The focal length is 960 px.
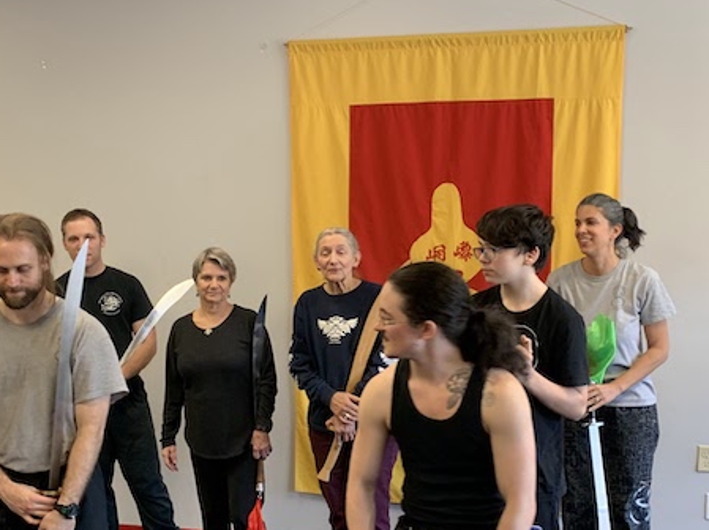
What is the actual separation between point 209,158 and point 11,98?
112 centimetres

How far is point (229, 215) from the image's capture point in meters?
4.50

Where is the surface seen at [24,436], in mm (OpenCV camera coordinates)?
(-861, 445, 2431)

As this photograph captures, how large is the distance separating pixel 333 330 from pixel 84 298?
3.95ft

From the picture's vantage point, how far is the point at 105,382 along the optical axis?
8.11ft

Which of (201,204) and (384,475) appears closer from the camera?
(384,475)

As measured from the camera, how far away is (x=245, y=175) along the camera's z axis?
4.47 m

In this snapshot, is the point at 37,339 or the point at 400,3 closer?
the point at 37,339

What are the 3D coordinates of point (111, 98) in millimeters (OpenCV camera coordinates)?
(-1171, -793, 4658)

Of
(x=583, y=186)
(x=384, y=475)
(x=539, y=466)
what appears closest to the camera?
(x=539, y=466)

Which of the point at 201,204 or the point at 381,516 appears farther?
the point at 201,204

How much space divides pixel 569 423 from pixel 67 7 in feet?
10.2

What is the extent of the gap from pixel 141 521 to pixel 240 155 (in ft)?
5.90

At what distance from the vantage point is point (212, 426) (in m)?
3.53

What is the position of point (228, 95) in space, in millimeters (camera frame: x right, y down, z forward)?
(-586, -774, 4493)

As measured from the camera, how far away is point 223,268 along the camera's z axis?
358 centimetres

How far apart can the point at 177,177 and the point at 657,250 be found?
218 cm

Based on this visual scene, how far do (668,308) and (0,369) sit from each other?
2.23 m

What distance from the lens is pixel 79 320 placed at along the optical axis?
2479 millimetres

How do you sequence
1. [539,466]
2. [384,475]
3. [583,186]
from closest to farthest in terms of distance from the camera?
[539,466]
[384,475]
[583,186]

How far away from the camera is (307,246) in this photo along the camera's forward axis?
171 inches

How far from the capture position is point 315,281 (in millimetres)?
4336

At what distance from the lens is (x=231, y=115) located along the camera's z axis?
14.7 feet
